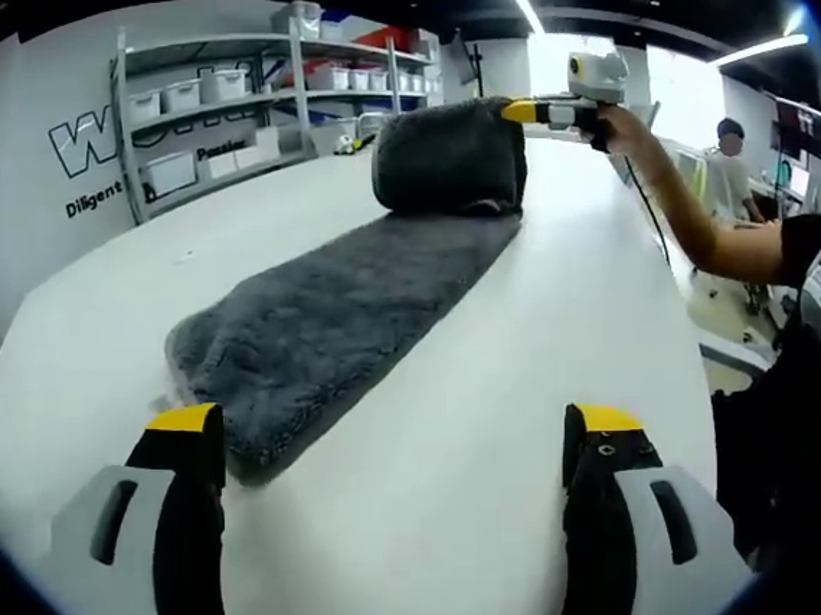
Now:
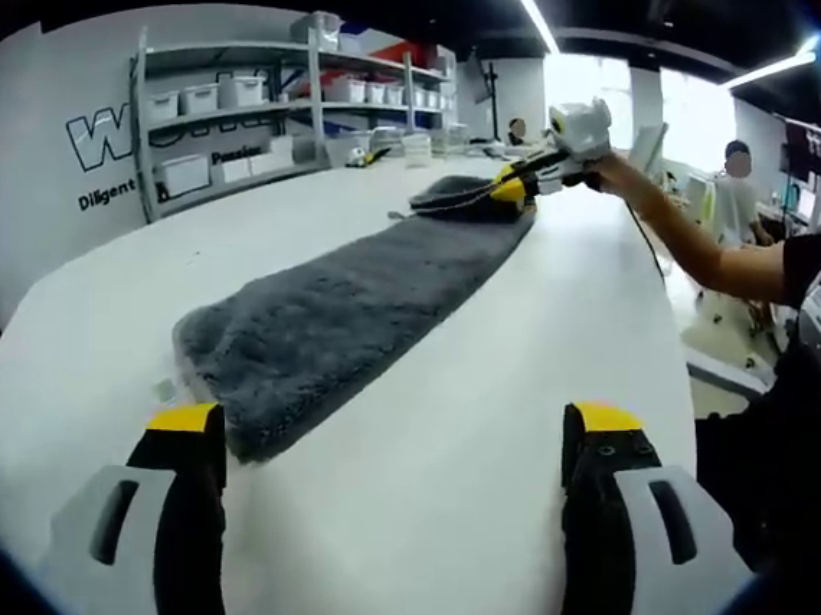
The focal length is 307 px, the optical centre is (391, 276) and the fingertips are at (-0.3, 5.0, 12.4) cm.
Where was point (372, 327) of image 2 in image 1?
[369, 327]
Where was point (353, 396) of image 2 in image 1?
[354, 405]
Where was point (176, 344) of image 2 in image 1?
[169, 357]
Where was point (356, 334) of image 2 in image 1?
[353, 336]
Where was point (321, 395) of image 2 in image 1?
[320, 406]
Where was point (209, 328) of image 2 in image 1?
[201, 336]
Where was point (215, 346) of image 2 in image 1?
[205, 356]
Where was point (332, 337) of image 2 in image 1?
[327, 340]
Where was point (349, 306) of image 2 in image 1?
[344, 304]
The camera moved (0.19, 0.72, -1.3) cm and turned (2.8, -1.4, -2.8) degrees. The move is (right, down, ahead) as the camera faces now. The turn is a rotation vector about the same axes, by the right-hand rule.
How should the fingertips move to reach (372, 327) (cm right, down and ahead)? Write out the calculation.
Match in image 1: (369, 327)
Lens distortion: small
Corrected for the turn = (369, 327) rotated by (-2.8, 1.4, 2.8) degrees = (374, 341)
Disparity in y = 341 - 327 = 14 px
Pixels from centre = 341 - 276 = 65 px
Depth = (focal length * move down - pixels from centre * move ahead) / disparity = (307 * 0.72 - 65 * (-1.3)) / 14 = (221.04 - (-84.5)) / 14 = 305.54 / 14 = 21.8 cm
Right of the camera = (x - centre x) * depth / focal length = (372 - 391) * 21.8 / 307 = -1.3 cm
Down from the camera = (y - centre y) * depth / focal length = (327 - 276) * 21.8 / 307 = 3.6 cm
Offset = (right, down, depth) - fingertips = (-1.3, 3.6, 21.8) - (-0.3, 5.0, 12.4) = (-1.0, -1.4, 9.4) cm
If I closed now, would that point be between the fingertips? no
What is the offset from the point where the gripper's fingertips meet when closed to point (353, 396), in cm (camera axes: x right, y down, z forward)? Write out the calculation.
Match in image 1: (354, 405)
Lens distortion: small
Corrected for the turn = (354, 405) rotated by (-2.8, 1.4, 2.8) degrees = (354, 421)
Disparity in y = 421 - 396 = 25 px
Pixels from centre = 421 - 276 = 145 px
Depth = (focal length * move down - pixels from centre * move ahead) / disparity = (307 * 0.72 - 145 * (-1.3)) / 25 = (221.04 - (-188.5)) / 25 = 409.54 / 25 = 16.4 cm
Right of the camera ≈ -2.2 cm
Down from the camera ≈ 6.9 cm
Offset = (right, down, depth) - fingertips = (-2.2, 6.9, 16.4) - (-0.3, 5.0, 12.4) = (-1.9, 1.9, 4.0) cm
If I closed now, would that point be between the fingertips? no
